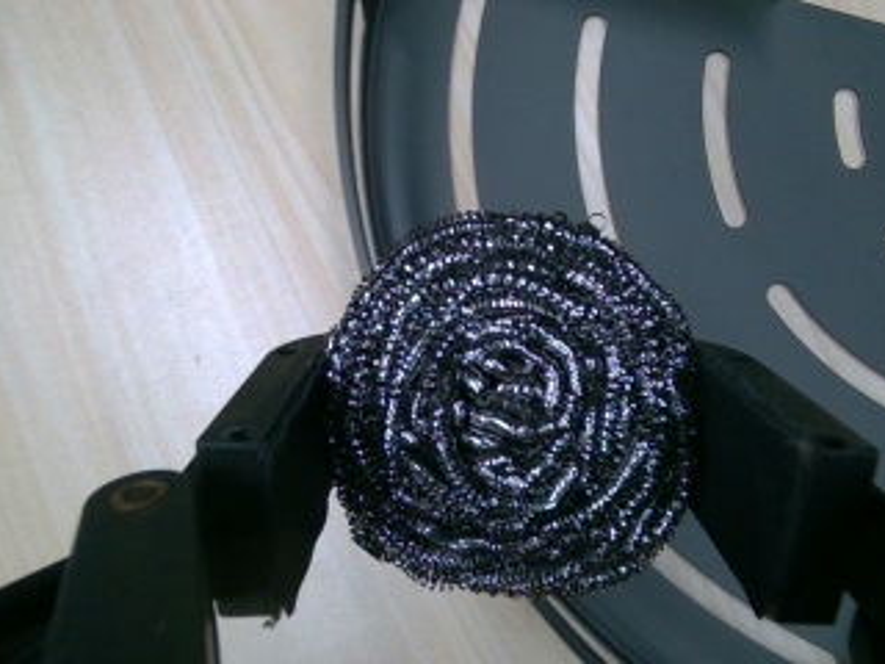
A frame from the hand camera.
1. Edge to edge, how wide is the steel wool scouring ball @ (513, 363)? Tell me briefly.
The breadth of the steel wool scouring ball @ (513, 363) is about 4 cm.
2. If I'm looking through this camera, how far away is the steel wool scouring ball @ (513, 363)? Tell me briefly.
Measured from the camera, the steel wool scouring ball @ (513, 363) is 7 cm away.
